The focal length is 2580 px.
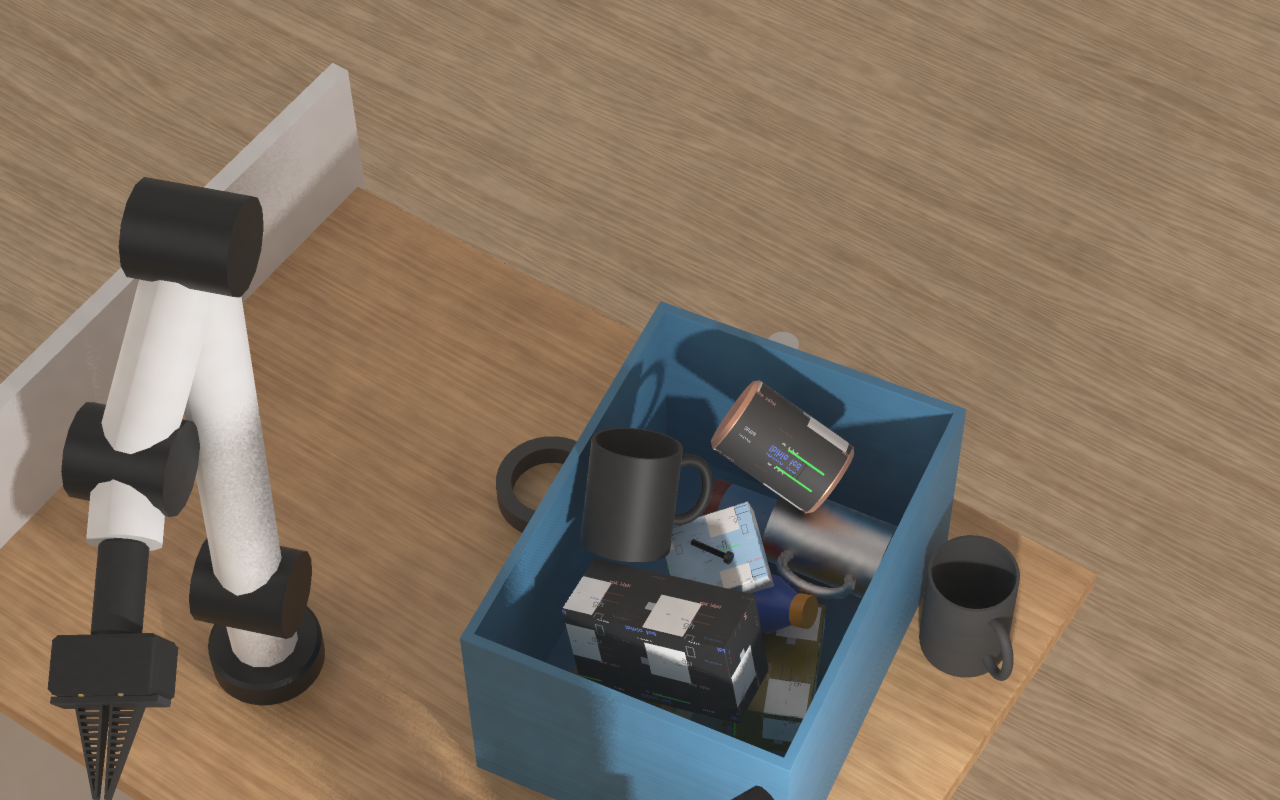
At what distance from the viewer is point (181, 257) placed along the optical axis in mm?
1946

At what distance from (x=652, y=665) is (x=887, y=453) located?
1.064ft

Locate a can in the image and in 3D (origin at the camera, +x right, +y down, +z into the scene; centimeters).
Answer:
[782,447], at (12.5, 4.2, 226.8)

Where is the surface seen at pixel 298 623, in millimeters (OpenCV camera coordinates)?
(-307, 201, 2320)

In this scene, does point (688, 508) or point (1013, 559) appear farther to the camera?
point (688, 508)

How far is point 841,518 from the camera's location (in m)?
2.32

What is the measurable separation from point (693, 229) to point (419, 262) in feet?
4.14

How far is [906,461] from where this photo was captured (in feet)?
7.80

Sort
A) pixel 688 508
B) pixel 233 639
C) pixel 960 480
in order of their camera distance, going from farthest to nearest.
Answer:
1. pixel 960 480
2. pixel 688 508
3. pixel 233 639

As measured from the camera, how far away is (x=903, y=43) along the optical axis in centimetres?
414.1

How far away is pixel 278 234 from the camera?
2662 millimetres

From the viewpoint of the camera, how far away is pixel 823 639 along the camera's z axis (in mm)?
2405

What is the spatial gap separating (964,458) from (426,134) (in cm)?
101.5

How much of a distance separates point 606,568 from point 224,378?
39.5 cm

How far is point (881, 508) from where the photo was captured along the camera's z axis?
2453 mm

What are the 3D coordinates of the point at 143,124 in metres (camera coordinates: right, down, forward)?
(-0.782, -0.434, 4.058)

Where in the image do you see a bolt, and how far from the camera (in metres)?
(714, 551), 2.279 metres

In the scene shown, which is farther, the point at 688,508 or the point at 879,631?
the point at 688,508

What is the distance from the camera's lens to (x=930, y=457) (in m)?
2.36
